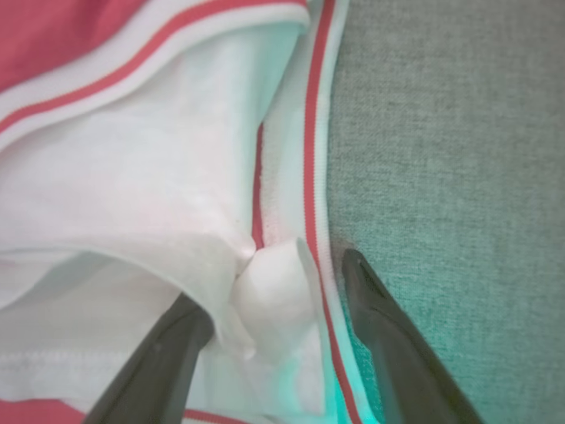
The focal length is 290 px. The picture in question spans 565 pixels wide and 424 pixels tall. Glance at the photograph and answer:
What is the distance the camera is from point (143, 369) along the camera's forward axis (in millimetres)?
59

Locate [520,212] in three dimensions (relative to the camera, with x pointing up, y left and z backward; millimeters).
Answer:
(0, -73, -88)

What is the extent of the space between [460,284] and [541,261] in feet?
0.084

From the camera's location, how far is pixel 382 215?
8.9 cm

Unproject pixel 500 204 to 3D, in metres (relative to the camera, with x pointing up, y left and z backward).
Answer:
(0.002, -0.067, -0.088)

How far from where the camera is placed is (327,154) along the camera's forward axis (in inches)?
3.64

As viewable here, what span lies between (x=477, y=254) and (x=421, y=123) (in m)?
0.044

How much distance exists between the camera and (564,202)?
0.285ft

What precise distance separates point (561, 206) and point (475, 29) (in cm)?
6.1

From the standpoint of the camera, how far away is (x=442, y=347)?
0.290 feet

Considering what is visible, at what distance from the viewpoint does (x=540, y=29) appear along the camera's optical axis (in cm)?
9.0

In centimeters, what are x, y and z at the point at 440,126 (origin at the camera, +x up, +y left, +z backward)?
(2.6, -4.8, -9.0)

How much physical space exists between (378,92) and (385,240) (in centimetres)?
4.5

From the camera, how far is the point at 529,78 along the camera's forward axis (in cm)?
8.9

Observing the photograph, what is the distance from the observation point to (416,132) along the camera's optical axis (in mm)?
90

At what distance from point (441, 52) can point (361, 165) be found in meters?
0.042

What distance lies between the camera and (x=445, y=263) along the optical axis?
89 mm

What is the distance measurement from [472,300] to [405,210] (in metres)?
0.035
